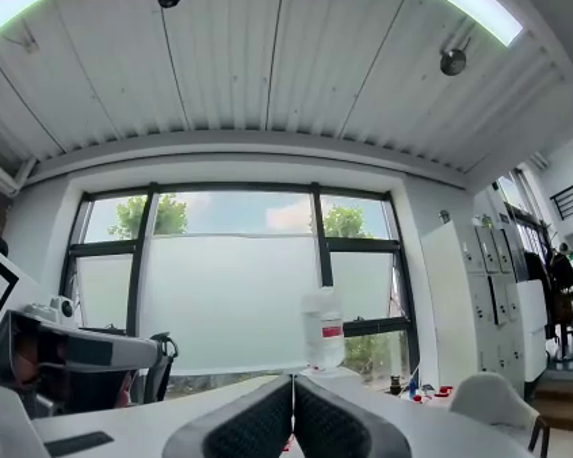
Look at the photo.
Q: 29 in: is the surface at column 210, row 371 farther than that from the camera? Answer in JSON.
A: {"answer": true}
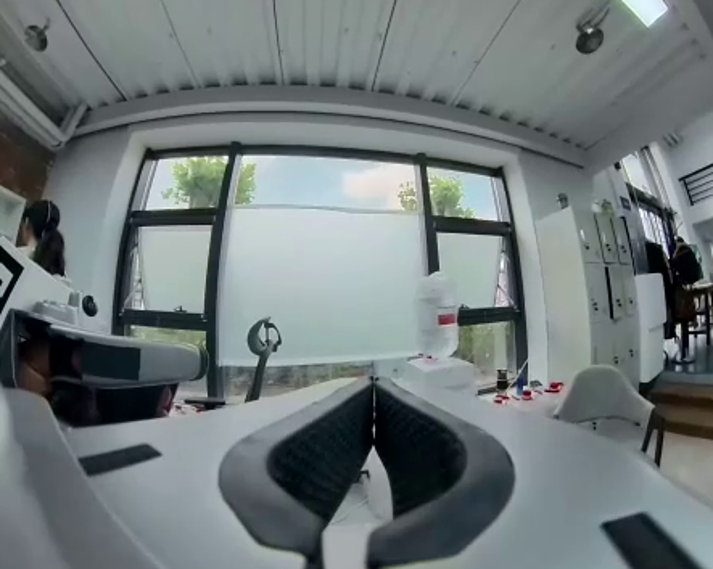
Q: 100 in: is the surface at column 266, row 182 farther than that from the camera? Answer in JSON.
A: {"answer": false}
